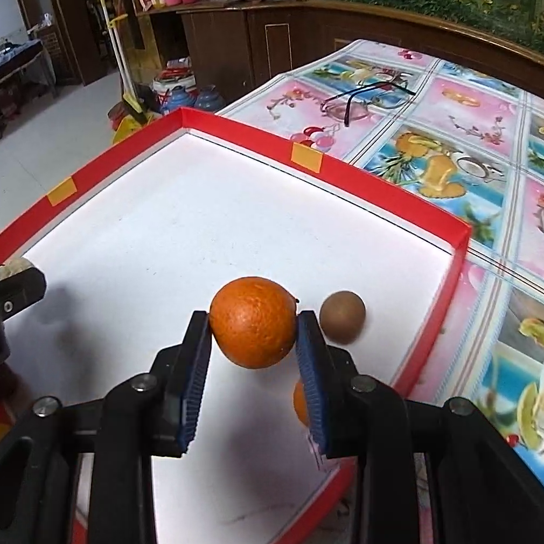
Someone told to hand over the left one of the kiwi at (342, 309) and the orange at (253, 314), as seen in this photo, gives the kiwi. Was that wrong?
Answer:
yes
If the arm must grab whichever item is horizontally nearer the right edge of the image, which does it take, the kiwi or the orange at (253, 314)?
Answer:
the kiwi
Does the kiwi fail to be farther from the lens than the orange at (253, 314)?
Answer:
no
